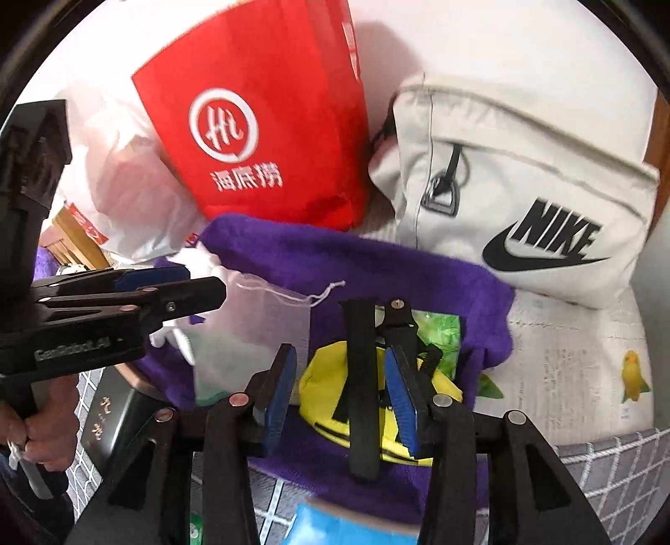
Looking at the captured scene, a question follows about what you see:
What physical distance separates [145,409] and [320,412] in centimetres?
15.3

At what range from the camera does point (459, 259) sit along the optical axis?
21.2cm

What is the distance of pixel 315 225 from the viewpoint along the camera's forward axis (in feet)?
0.93

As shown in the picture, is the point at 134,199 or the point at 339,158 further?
the point at 134,199

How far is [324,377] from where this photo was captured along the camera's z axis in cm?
17.2

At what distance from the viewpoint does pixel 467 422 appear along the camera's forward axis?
0.06m

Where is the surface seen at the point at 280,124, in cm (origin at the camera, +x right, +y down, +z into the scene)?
(-5.3, -14.1, 19.0)

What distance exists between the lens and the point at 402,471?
0.14 meters

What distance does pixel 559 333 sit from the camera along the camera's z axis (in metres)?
0.18

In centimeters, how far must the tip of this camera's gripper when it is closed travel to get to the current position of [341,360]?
4.9

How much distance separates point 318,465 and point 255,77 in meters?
0.30

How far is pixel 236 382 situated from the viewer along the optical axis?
0.548 feet

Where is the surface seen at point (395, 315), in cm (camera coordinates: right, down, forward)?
(4.2, 2.3, 19.1)

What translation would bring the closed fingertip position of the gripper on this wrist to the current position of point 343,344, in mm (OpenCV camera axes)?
(1, 6, 51)

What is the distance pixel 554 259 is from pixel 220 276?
304 millimetres

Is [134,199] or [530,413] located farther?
[134,199]

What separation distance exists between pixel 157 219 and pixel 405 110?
13.43 inches

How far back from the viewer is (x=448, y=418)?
2.58 inches

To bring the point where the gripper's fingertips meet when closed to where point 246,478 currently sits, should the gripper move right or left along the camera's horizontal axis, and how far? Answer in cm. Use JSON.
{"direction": "left", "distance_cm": 2.5}

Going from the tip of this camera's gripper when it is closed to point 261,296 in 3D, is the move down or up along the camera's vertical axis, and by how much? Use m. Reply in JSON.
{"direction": "up", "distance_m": 0.027}

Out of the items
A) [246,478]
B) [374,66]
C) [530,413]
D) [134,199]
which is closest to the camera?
[246,478]

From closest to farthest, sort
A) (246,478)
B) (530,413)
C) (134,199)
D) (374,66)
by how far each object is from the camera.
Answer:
(246,478), (530,413), (374,66), (134,199)

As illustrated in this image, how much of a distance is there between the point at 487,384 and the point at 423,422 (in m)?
0.15

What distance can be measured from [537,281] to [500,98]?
0.548 feet

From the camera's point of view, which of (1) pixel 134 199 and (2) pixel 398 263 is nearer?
(2) pixel 398 263

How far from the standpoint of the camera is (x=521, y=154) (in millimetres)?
148

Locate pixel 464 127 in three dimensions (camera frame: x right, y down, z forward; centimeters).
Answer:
(10.1, -12.8, 16.3)
